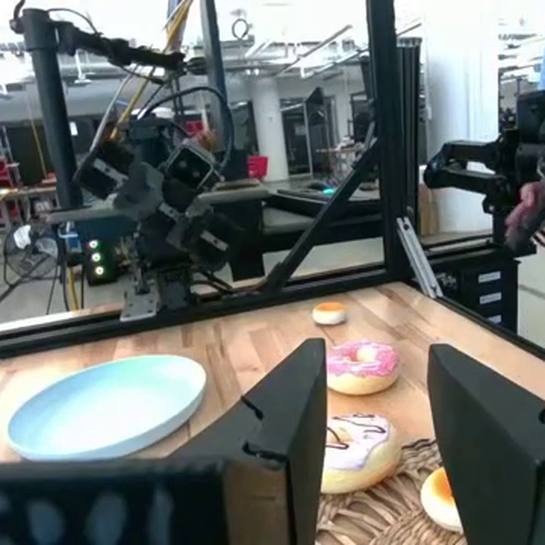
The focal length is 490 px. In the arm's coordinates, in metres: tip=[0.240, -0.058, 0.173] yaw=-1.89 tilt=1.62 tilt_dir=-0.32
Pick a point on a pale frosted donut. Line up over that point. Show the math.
Pale frosted donut: pixel (362, 448)
Spot straight below the gripper: below the image
Gap right in the image ≈ -0.007 m
Gap up in the image ≈ 0.200 m
Image right, in the arm's axes = (cos(yaw), sin(yaw)) = (cos(-1.89), sin(-1.89)) = (-0.314, -0.949)
Image up, in the arm's axes = (-sin(yaw), cos(yaw)) = (0.949, -0.314)
Move = gap right × image right + gap up × image up = -0.007 × (-0.314, -0.949) + 0.200 × (0.949, -0.314) = (0.192, -0.056) m
New position = tip + move = (0.240, -0.058) + (0.192, -0.056) = (0.432, -0.114) m
Distance to move = √(0.192² + (-0.056)²) = 0.200 m
Lined up already (within 0.02 m)? 0.200 ≥ 0.02, so no
